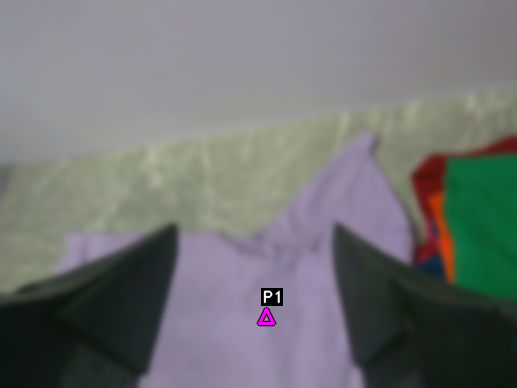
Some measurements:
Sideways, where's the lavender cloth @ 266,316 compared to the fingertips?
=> right 0.8 cm
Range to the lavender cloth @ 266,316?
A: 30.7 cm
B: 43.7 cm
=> B
